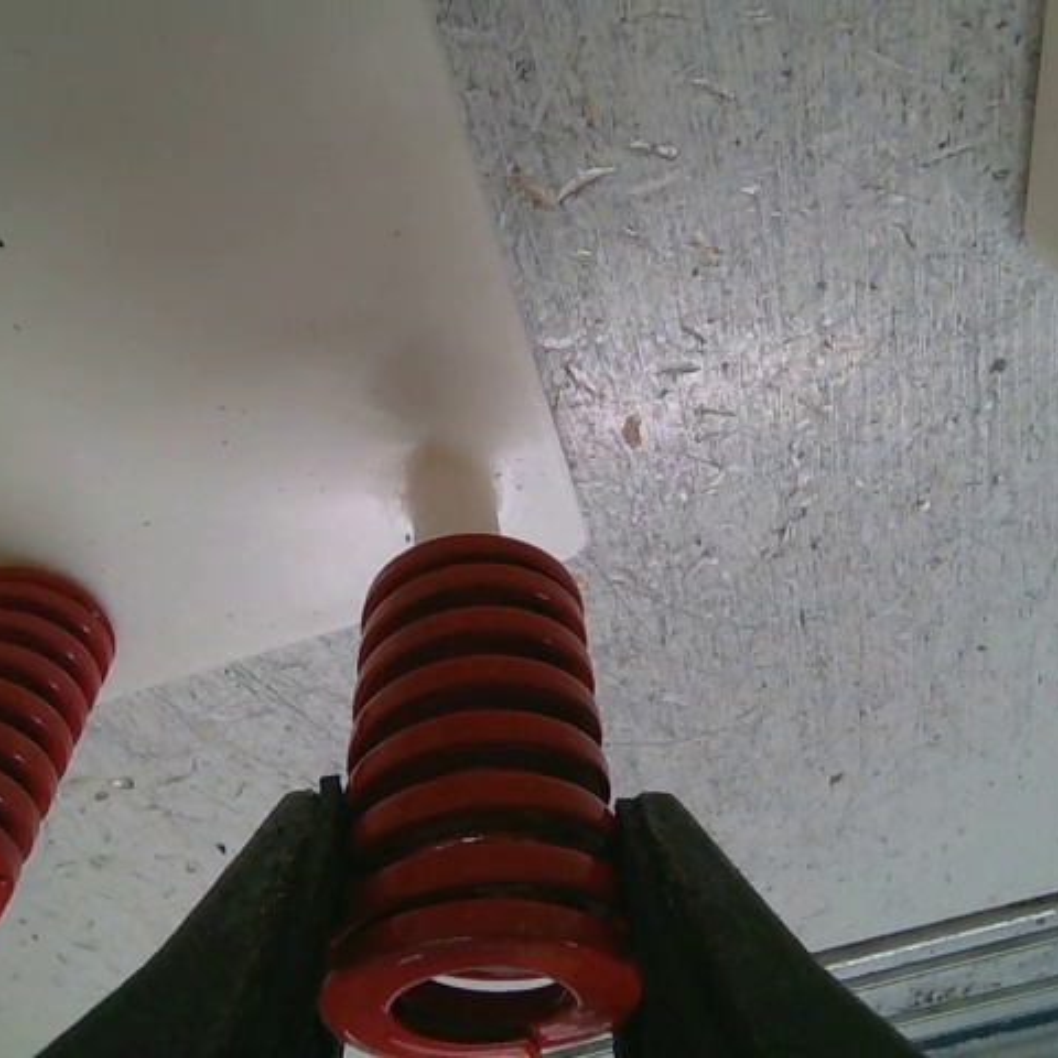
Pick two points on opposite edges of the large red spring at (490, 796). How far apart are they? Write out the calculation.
True size ≈ 2.7 cm
Edges: (349, 796), (607, 796)
Size in the image = 607 - 349 = 258 px
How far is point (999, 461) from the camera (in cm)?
16.8
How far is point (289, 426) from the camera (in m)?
0.152
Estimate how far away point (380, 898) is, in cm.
7.9
